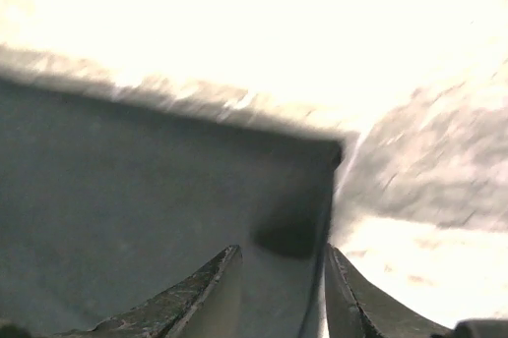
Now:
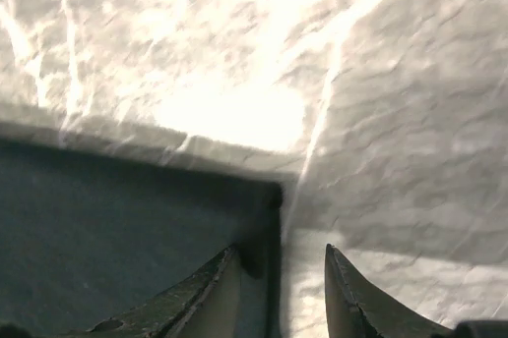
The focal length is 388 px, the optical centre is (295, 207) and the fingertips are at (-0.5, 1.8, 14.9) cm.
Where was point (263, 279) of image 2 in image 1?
[314, 241]
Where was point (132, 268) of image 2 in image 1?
[176, 230]
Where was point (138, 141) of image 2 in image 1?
[198, 95]
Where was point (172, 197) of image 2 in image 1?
[230, 151]
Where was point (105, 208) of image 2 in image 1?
[157, 164]
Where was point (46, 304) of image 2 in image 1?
[76, 269]
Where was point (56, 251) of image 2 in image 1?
[96, 211]
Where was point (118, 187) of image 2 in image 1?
[174, 141]
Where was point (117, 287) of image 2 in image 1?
[156, 250]
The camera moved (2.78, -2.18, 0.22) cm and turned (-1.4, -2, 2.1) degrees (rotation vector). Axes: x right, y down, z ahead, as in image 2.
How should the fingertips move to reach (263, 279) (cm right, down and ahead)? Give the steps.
In image 1: (314, 241)
Lens distortion: small
Without the rotation = (314, 241) rotated by (1.4, 2, -2.1) degrees = (329, 231)
Parallax in x = 329 - 263 = 66 px
Pixels from centre = 329 - 295 = 34 px
Depth = (focal length * move right - pixels from centre * move ahead) / parallax = (388 * 2.78 - 34 * 0.22) / 66 = (1078.64 - 7.48) / 66 = 1071.16 / 66 = 16.2 cm
Right of the camera = (x - centre x) * depth / focal length = (263 - 295) * 16.2 / 388 = -1.3 cm
Down from the camera = (y - centre y) * depth / focal length = (279 - 207) * 16.2 / 388 = 3.0 cm
Offset = (right, down, depth) - fingertips = (-1.3, 3.0, 16.2) - (-0.5, 1.8, 14.9) = (-0.8, 1.2, 1.3) cm
Between the fingers? maybe
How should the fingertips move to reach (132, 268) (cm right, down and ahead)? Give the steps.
In image 1: (176, 230)
Lens distortion: small
Without the rotation = (176, 230) rotated by (1.4, 2, -2.1) degrees = (192, 224)
Parallax in x = 192 - 132 = 60 px
Pixels from centre = 192 - 295 = -103 px
Depth = (focal length * move right - pixels from centre * move ahead) / parallax = (388 * 2.78 - (-103) * 0.22) / 60 = (1078.64 - (-22.66)) / 60 = 1101.3 / 60 = 18.4 cm
Right of the camera = (x - centre x) * depth / focal length = (132 - 295) * 18.4 / 388 = -7.7 cm
Down from the camera = (y - centre y) * depth / focal length = (268 - 207) * 18.4 / 388 = 2.9 cm
Offset = (right, down, depth) - fingertips = (-7.7, 2.9, 18.4) - (-0.5, 1.8, 14.9) = (-7.2, 1.1, 3.5) cm
Between the fingers? no
